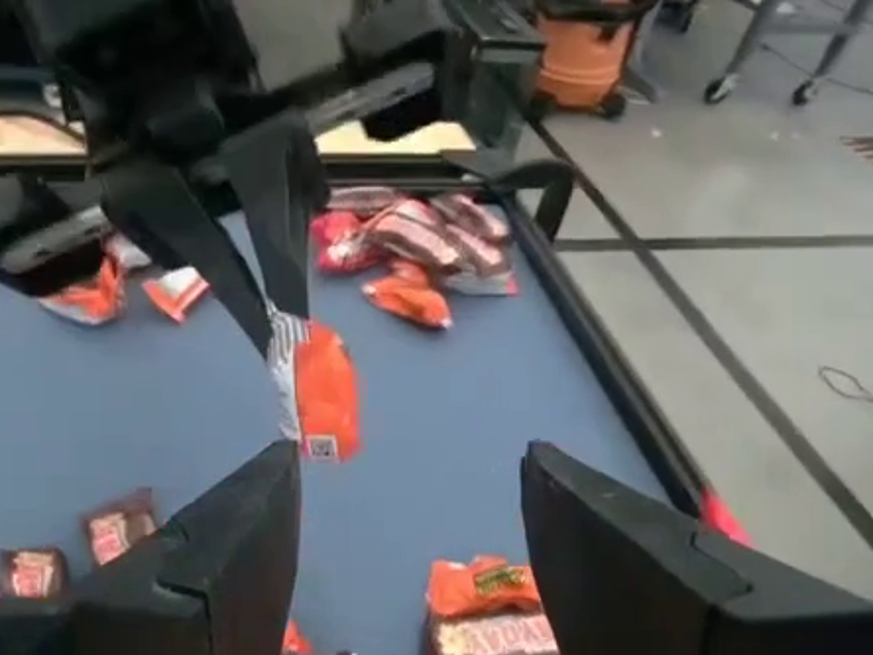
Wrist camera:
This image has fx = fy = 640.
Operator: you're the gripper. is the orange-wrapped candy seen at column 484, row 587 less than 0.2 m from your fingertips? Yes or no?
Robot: No
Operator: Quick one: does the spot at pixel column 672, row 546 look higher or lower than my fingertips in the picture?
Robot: Lower
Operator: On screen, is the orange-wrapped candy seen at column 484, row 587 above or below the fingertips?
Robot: Below
